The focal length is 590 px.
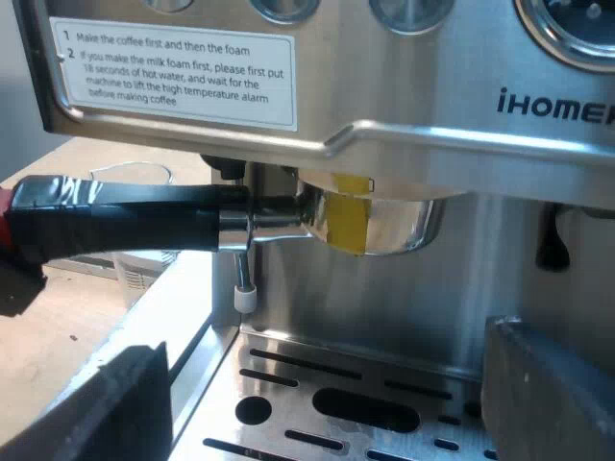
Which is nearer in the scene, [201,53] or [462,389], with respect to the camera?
[201,53]

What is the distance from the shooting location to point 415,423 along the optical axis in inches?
11.96

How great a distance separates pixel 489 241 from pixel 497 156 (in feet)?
0.473

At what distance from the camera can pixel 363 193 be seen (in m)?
0.184

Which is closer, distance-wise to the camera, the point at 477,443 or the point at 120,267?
the point at 477,443

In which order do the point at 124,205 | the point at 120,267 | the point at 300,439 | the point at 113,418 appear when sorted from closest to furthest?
the point at 113,418, the point at 124,205, the point at 300,439, the point at 120,267

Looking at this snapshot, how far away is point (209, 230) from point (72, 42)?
83 millimetres

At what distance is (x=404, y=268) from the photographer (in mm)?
306

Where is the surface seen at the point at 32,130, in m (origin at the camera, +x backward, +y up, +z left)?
(-1.244, 0.234, 0.596)

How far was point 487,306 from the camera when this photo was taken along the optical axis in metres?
0.306

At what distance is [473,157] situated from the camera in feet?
0.496

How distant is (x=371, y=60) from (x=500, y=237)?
0.535 ft

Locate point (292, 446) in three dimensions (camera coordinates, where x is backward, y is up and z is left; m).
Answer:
(-0.288, -0.100, 0.011)

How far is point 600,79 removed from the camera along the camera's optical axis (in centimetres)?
13.4

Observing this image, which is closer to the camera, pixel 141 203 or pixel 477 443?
pixel 141 203

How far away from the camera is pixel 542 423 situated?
3.49 inches

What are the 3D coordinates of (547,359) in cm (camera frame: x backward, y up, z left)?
(-8.9, -1.8, -3.5)

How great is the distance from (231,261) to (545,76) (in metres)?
0.231

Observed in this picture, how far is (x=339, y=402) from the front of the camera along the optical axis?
1.029 feet

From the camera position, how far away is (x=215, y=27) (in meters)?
0.150

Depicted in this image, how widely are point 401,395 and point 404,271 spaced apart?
6.8 cm

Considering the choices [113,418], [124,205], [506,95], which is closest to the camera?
[113,418]

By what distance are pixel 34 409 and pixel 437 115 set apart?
33.8cm
